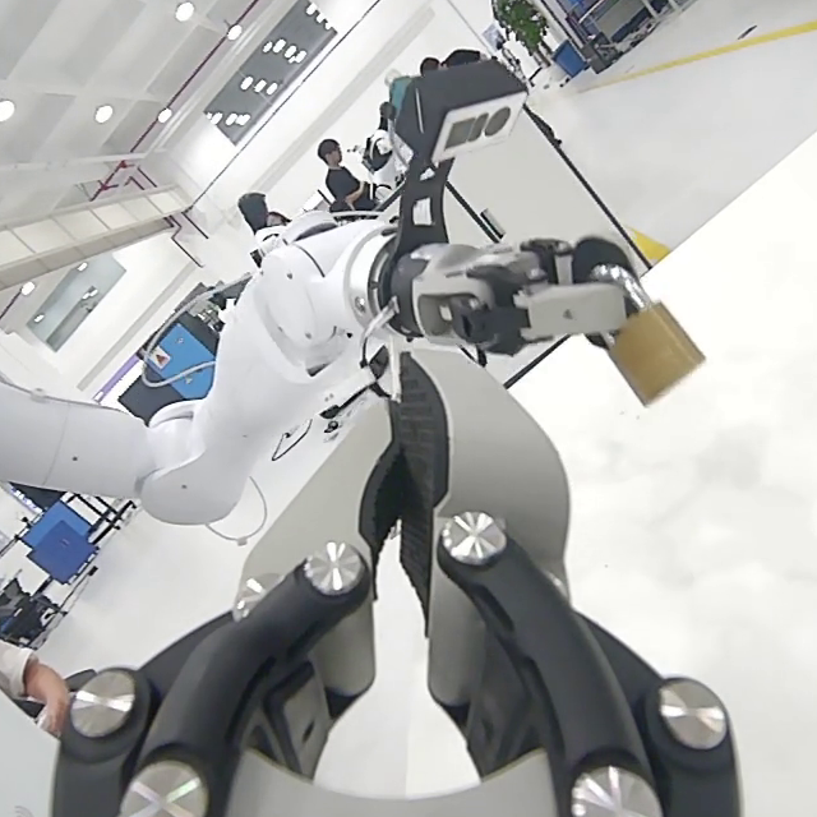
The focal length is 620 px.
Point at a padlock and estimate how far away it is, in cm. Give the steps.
Location: (650, 347)
Opposite edges: (627, 320), (676, 383)
Size in the image = √((676 - 627)² + (383 - 320)²) = 80 px
Actual size ≈ 3.5 cm
Distance = focal length · actual size / size in the image = 620 · 3.5 / 80 = 27.1 cm
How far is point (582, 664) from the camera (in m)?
0.070
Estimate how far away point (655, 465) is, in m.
0.431
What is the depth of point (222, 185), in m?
5.875
